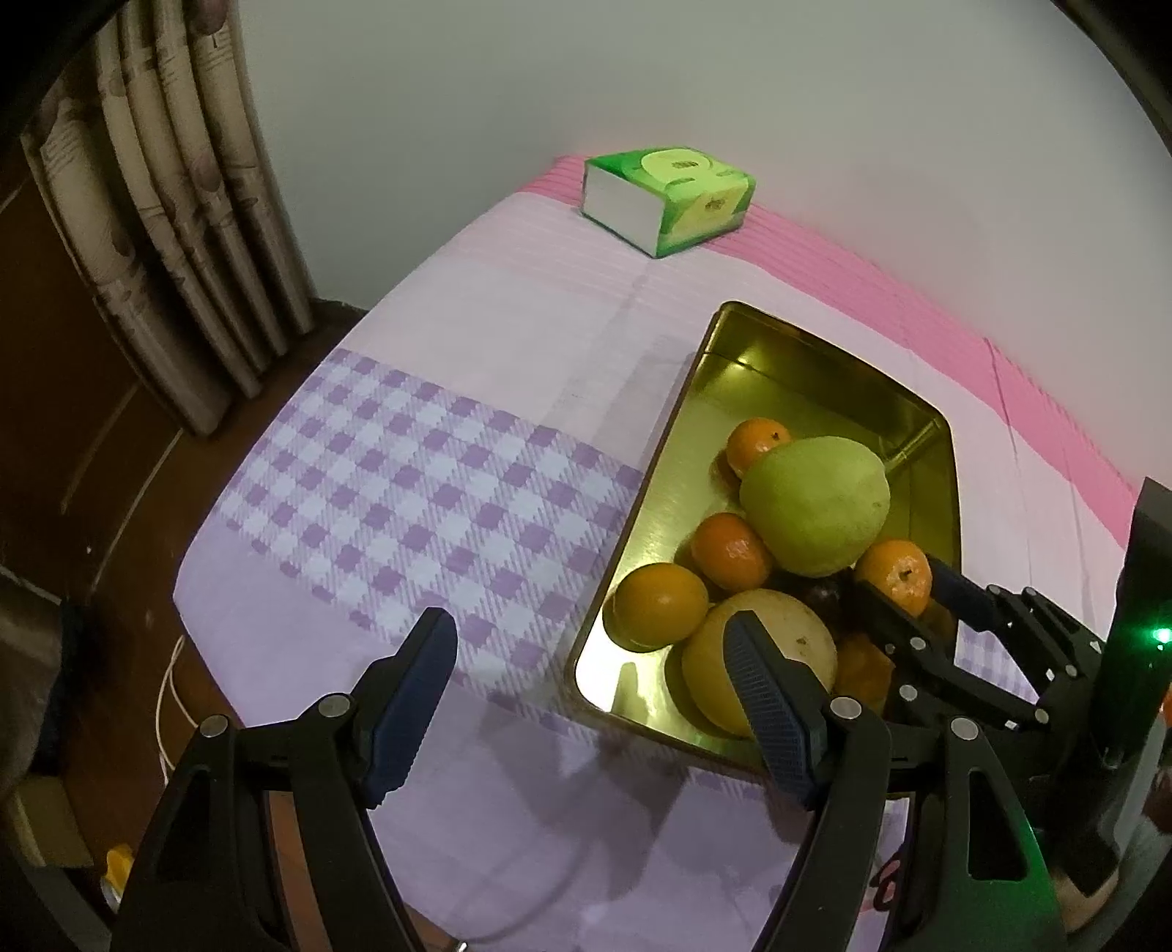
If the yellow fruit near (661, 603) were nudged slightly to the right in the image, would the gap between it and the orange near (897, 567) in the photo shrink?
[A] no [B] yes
B
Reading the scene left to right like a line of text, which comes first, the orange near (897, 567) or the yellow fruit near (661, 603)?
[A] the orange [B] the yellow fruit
B
